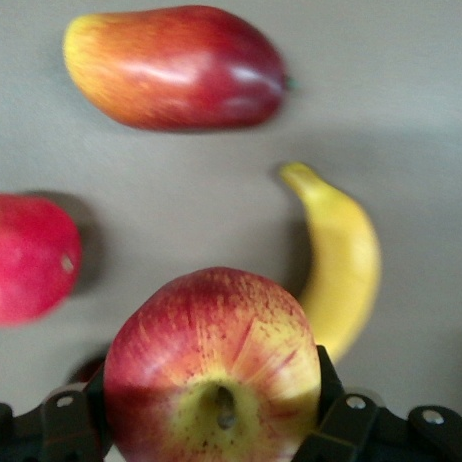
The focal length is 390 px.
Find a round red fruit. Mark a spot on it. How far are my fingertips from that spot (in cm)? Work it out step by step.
Where the fingertips would meet: pixel (220, 372), depth ≈ 16.4 cm
Round red fruit: pixel (0, 258), depth ≈ 19.4 cm
Ahead = object depth − fingertip depth = 19.4 − 16.4 = 3.0 cm
Right of the fingertips ≈ -11.3 cm
Down from the fingertips ≈ -4.6 cm
Straight-line distance = √(ahead² + right² + down²) = √(3.0² + (-11.3)² + (-4.6)²) = 12.6 cm
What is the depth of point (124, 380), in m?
0.11
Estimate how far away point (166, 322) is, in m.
0.11
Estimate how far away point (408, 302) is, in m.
0.29
